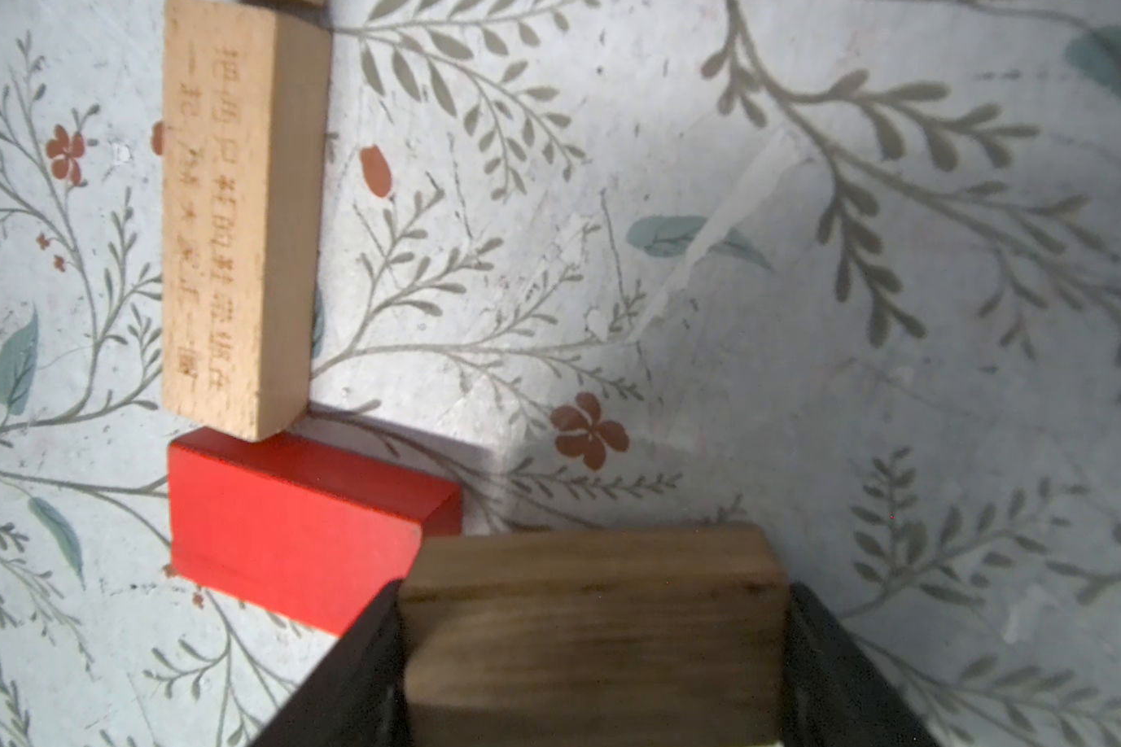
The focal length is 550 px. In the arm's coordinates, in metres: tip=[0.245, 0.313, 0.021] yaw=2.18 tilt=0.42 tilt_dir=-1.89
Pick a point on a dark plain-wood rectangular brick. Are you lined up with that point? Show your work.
Dark plain-wood rectangular brick: pixel (595, 644)
Spot straight below the gripper: (606, 613)
Error right in the picture ≈ 0.003 m
Error up in the picture ≈ 0.006 m (measured parallel to the ground, though from here the point appears below the landing spot)
Picture right, in the arm's axes = (cos(yaw), sin(yaw)) = (cos(2.18), sin(2.18)) = (-0.572, 0.820)
Picture up, in the arm's axes = (-sin(yaw), cos(yaw)) = (-0.820, -0.572)
Move = error right × picture right + error up × picture up = 0.003 × (-0.572, 0.820) + 0.006 × (-0.820, -0.572) = (-0.007, -0.001) m
Goal = tip + move = (0.245, 0.313) + (-0.007, -0.001) = (0.238, 0.312) m
Distance to move = √((-0.007)² + (-0.001)²) = 0.007 m
Lined up (within 0.02 m)? 0.007 < 0.02, so yes
